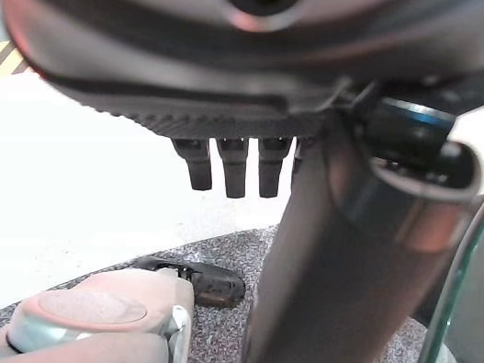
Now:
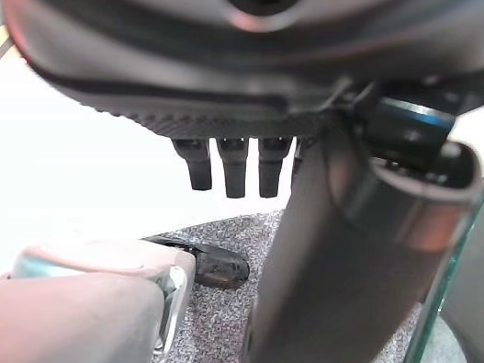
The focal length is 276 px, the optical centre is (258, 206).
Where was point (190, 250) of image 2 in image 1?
[184, 271]
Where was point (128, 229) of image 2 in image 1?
[120, 249]
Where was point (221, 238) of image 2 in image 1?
[216, 256]
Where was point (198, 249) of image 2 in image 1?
[193, 269]
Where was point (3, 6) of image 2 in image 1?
on the gripper
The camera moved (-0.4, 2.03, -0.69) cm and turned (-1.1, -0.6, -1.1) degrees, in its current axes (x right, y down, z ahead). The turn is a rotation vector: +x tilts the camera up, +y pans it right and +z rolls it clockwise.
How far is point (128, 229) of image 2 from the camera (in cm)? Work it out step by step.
Match in image 1: (120, 249)
Lens distortion: small
With the camera's turn undone = (120, 249) rotated by (1.1, 0.6, 1.1) degrees = (123, 241)
Disparity in y = 241 − 229 = 12 px
Pixels from centre = 241 − 206 = 35 px
Depth = (focal length × move down − pixels from centre × move ahead) / disparity = (276 × 2.03 − 35 × (-0.69)) / 12 = (560.28 − (-24.15)) / 12 = 584.43 / 12 = 48.7 cm
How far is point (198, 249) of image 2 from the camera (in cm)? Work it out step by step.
Match in image 1: (193, 269)
Lens distortion: small
With the camera's turn undone = (193, 269) rotated by (1.1, 0.6, 1.1) degrees = (195, 262)
Disparity in y = 262 − 249 = 13 px
Pixels from centre = 262 − 206 = 56 px
Depth = (focal length × move down − pixels from centre × move ahead) / disparity = (276 × 2.03 − 56 × (-0.69)) / 13 = (560.28 − (-38.64)) / 13 = 598.92 / 13 = 46.1 cm
